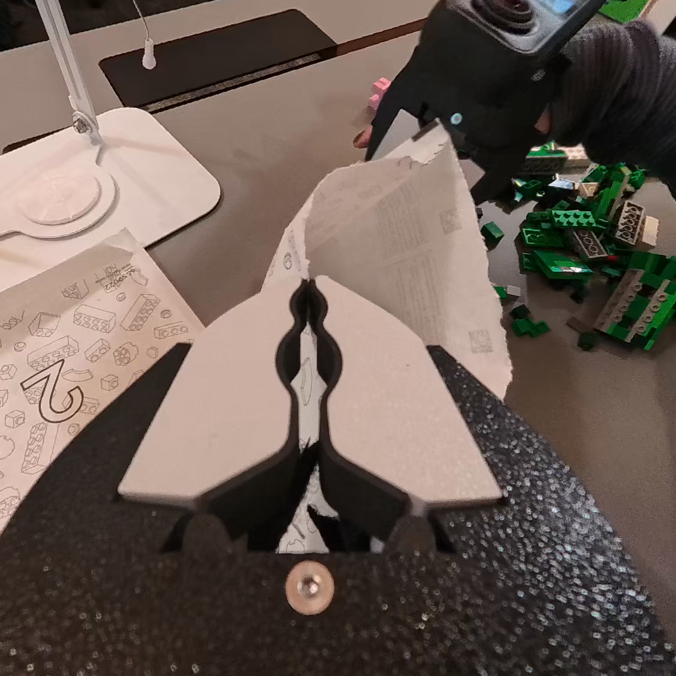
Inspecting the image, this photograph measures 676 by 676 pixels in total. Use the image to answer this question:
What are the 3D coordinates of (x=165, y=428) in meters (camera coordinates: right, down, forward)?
(-0.032, 0.016, 0.073)

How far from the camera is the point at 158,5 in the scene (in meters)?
1.68

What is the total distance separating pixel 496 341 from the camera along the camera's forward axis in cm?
17.4

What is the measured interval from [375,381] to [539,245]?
31.0 cm

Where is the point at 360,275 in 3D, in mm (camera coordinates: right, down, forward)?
(8, -25, 156)

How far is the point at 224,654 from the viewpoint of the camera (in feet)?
0.15

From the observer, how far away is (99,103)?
37.1 centimetres

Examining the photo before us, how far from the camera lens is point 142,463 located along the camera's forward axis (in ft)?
0.22

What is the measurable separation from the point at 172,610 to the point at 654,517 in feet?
1.01

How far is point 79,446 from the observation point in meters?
0.07

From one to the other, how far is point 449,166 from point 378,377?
0.09m

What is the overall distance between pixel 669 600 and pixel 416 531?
273 mm

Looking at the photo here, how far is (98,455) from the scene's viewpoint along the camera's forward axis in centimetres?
6.8

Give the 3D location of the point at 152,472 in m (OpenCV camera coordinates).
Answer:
(-0.031, 0.022, 0.066)

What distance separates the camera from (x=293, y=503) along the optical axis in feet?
0.77

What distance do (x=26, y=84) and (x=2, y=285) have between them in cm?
25.4

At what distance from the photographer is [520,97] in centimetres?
21.2
